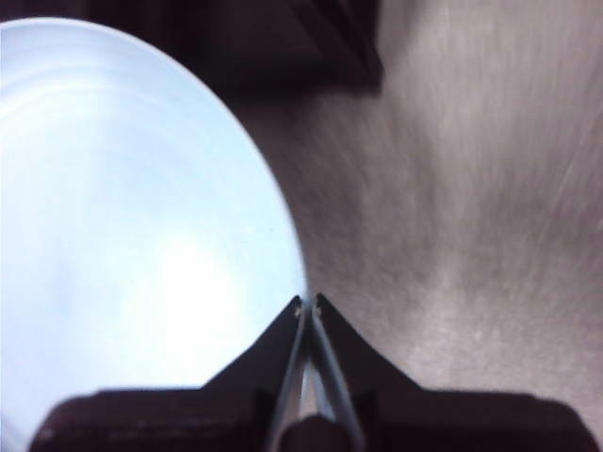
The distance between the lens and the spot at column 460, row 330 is one hundred eighty-three millimetres.
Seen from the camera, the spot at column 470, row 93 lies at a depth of one hundred eighty-eight millimetres.
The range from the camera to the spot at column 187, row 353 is one hundred sixty-eight millimetres.
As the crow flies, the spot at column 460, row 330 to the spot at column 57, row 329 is one hundred seventy-two millimetres.
